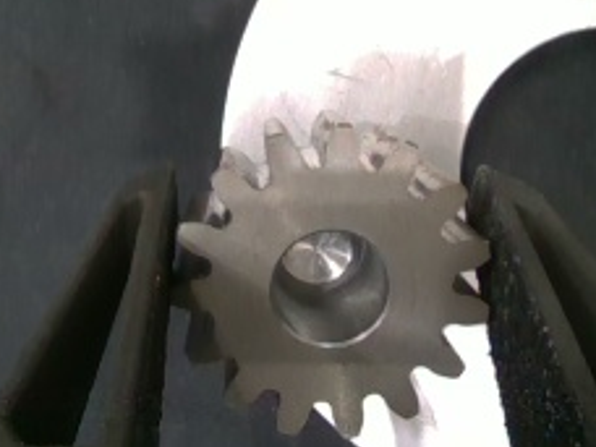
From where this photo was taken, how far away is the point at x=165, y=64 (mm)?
Approximately 157 mm
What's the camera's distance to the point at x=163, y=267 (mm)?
Approximately 101 mm
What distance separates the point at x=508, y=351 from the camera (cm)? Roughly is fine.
Approximately 11 cm
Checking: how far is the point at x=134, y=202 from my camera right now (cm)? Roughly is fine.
Approximately 11 cm
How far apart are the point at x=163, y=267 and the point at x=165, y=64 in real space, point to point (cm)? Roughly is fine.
Approximately 7 cm
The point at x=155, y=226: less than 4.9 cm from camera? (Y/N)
N
